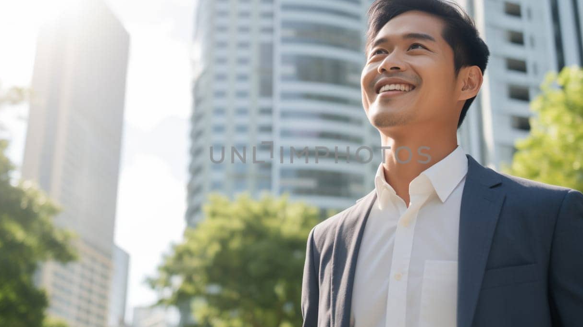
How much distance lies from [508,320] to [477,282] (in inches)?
4.9

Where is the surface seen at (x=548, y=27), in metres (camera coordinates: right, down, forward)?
(16.56, -8.77, 41.04)

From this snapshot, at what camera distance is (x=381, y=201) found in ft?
7.40

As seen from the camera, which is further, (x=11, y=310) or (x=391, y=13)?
(x=11, y=310)

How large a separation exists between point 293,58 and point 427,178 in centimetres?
7797

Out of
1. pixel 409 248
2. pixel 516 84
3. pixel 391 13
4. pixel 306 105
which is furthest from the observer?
pixel 306 105

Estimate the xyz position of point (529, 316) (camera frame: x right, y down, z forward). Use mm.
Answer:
(630, 404, 1698)

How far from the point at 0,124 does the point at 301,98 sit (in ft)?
208

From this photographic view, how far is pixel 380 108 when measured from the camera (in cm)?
215

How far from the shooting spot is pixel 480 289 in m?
1.74

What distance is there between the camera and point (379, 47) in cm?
230

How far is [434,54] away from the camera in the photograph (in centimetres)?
218

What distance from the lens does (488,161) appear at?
1481 inches

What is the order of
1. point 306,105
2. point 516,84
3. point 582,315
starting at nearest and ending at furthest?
point 582,315 → point 516,84 → point 306,105

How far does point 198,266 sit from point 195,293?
3.33 ft

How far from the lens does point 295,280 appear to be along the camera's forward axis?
2174cm

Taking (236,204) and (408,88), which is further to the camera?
(236,204)

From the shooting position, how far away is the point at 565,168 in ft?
42.5

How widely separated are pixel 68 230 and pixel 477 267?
598 inches

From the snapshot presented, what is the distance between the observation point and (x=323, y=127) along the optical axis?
250ft

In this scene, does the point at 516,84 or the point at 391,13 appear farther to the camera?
the point at 516,84

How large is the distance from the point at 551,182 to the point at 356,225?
11.8 metres

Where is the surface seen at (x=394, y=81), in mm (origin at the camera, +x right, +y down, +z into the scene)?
(344, -274, 2157)
